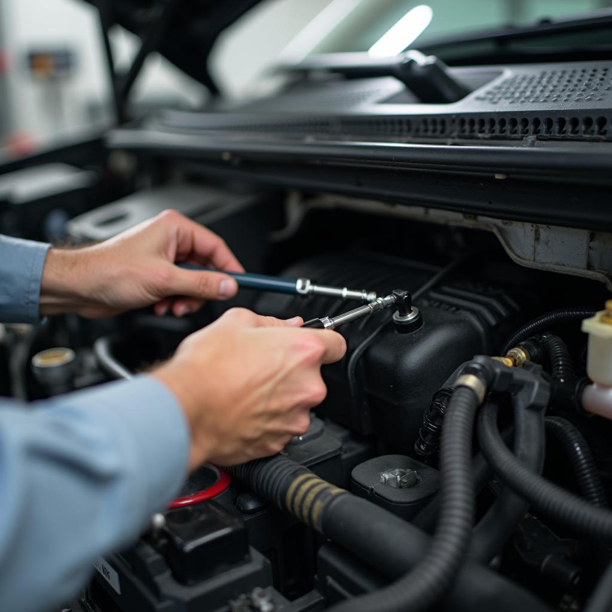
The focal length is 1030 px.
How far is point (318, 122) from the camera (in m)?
1.463
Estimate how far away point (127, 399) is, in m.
0.974
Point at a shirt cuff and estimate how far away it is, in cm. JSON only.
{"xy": [141, 435], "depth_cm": 95.4}
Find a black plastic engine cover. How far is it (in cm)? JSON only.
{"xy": [395, 352], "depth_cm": 123.1}
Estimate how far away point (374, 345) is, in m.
1.266
